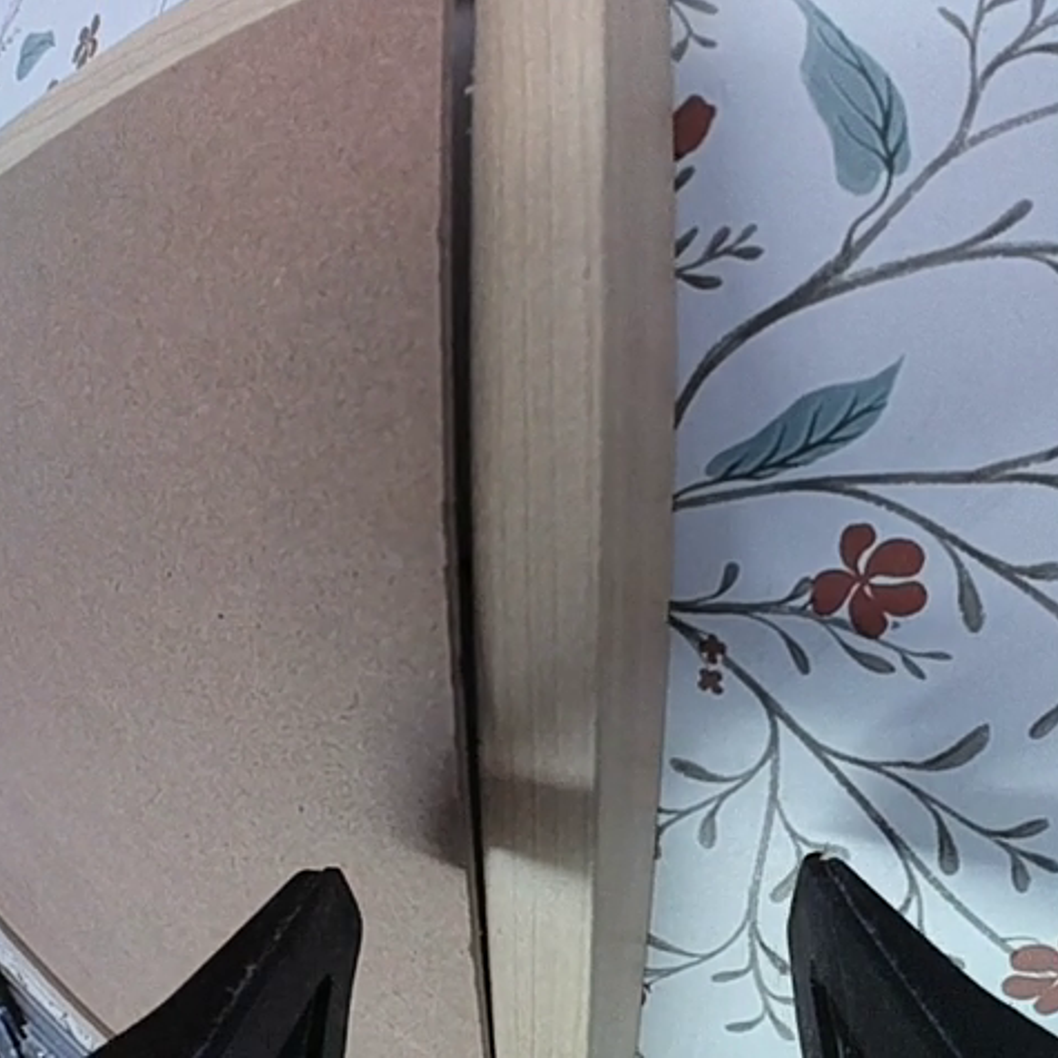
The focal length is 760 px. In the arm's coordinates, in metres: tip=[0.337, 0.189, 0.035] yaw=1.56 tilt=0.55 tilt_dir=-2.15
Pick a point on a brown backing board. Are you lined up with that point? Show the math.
Brown backing board: at (145, 395)
Where the gripper would land: (599, 873)
Gap right in the picture ≈ -0.098 m
Gap up in the picture ≈ 0.072 m
Picture right, in the arm's axes = (cos(yaw), sin(yaw)) = (cos(1.56), sin(1.56)) = (0.011, 1.000)
Picture up, in the arm's axes = (-sin(yaw), cos(yaw)) = (-1.000, 0.011)
Move = gap right × picture right + gap up × picture up = -0.098 × (0.011, 1.000) + 0.072 × (-1.000, 0.011) = (-0.073, -0.097) m
Goal = tip + move = (0.337, 0.189) + (-0.073, -0.097) = (0.264, 0.092) m
Length of the move = √((-0.073)² + (-0.097)²) = 0.121 m
Lined up (within 0.02 m)? 0.121 ≥ 0.02, so no
